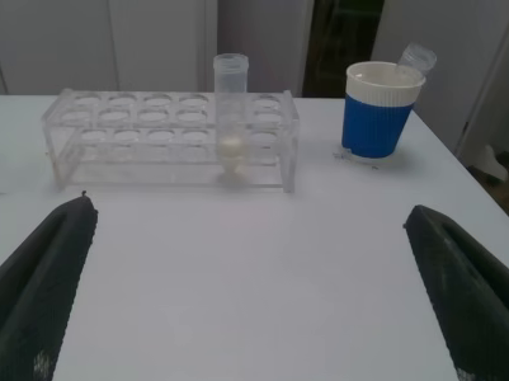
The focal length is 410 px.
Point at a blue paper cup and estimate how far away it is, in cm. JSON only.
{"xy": [385, 86], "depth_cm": 39.3}
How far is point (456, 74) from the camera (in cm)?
142.3
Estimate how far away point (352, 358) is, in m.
0.267
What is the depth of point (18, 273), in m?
0.090
